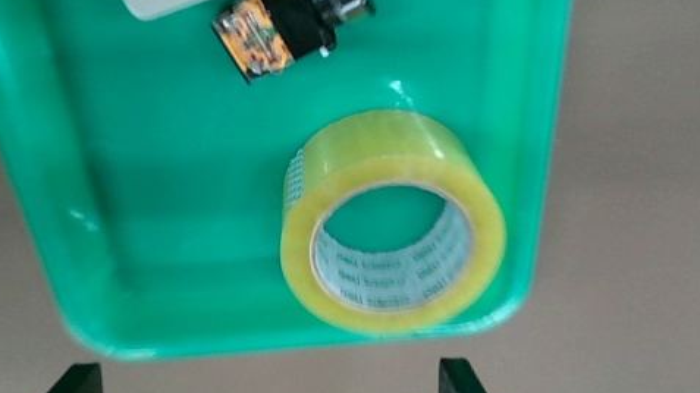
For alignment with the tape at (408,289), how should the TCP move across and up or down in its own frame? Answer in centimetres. right: 6.4 centimetres / down: 2.3 centimetres
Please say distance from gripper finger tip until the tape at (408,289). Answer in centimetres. about 16.0 centimetres
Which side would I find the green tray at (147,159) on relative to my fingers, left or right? left
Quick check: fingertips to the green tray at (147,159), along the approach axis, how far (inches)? about 5.7 inches
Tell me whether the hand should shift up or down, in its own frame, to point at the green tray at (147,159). up
